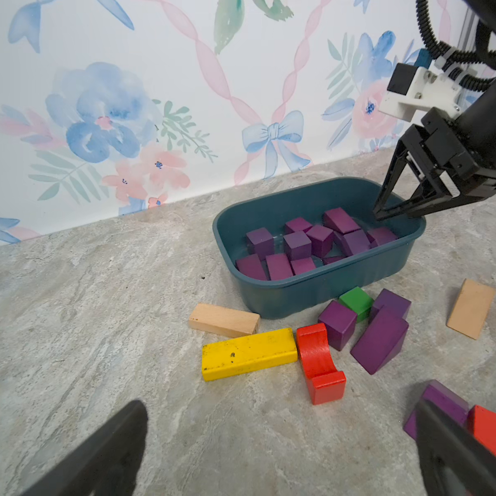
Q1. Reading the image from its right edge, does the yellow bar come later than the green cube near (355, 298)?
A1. yes

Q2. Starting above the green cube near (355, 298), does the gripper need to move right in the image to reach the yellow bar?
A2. no

